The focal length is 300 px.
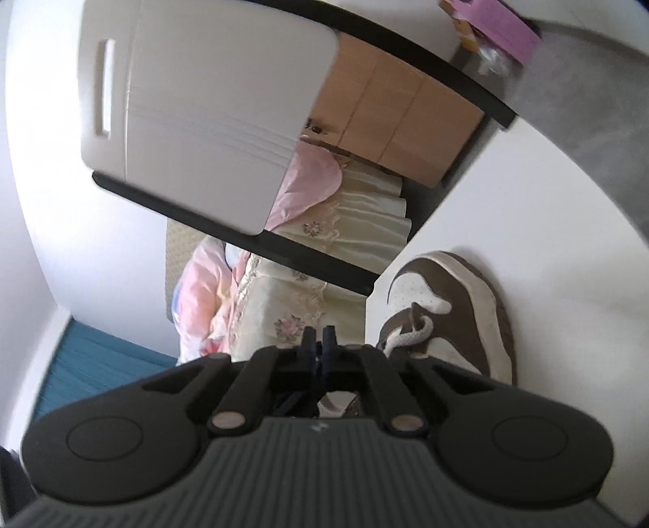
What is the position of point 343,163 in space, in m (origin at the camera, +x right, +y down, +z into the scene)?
(0.097, -0.368, 1.085)

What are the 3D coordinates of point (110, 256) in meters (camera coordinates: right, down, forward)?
(-1.602, -0.046, 1.951)

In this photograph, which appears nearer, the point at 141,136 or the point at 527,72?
the point at 141,136

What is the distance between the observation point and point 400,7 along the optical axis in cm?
87.1

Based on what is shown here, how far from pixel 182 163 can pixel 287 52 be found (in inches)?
7.91

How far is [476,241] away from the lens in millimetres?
264

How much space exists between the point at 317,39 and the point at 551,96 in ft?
2.562

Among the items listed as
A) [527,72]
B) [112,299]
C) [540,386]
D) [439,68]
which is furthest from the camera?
[112,299]

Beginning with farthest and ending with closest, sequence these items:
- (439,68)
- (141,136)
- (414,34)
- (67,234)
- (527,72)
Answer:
1. (67,234)
2. (414,34)
3. (527,72)
4. (141,136)
5. (439,68)

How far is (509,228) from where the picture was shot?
223 millimetres

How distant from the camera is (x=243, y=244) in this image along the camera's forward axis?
43.5 cm

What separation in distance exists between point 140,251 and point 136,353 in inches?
62.02

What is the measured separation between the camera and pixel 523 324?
18.3cm

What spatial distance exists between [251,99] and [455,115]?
782 mm

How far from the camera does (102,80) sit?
275 millimetres

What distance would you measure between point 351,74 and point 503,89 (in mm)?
516

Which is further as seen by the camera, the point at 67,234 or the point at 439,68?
the point at 67,234

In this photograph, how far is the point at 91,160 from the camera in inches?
14.40

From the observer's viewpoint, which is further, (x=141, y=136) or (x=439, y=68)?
(x=141, y=136)

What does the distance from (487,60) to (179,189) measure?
3.049 ft

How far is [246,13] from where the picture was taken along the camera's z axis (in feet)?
0.696

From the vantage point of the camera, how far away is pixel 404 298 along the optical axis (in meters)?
0.248

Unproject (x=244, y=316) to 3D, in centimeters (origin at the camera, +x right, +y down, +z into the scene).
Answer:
(-15.1, 11.3, 60.8)
